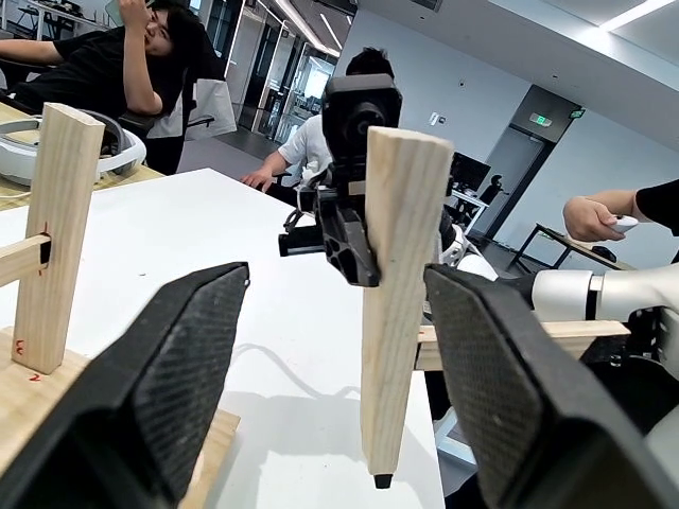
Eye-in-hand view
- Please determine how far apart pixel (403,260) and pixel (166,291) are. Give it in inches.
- The segment joining pixel (403,260) and pixel (166,291) has a length of 4.3 inches.
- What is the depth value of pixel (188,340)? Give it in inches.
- Pixel (188,340) appears at a camera distance of 2.5 inches.
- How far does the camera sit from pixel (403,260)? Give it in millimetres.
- The z-distance from the camera to pixel (403,260) is 154 millimetres.
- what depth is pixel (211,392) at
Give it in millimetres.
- Pixel (211,392) has a depth from the camera of 77 millimetres.
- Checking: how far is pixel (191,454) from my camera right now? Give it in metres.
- Seen from the camera, pixel (191,454) lies at a depth of 0.068 metres.
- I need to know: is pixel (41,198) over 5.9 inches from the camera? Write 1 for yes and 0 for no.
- 1
